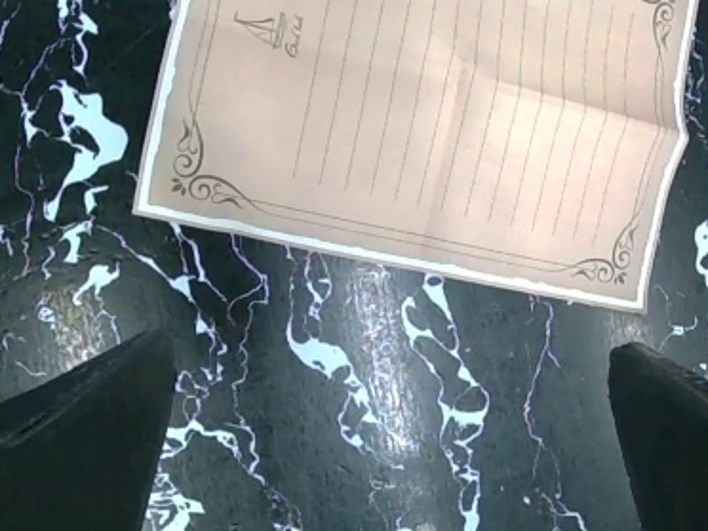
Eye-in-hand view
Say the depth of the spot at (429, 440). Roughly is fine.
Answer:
About 36 centimetres
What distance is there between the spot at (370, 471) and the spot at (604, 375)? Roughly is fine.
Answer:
About 13 centimetres
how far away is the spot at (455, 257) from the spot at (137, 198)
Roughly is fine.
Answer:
About 15 centimetres
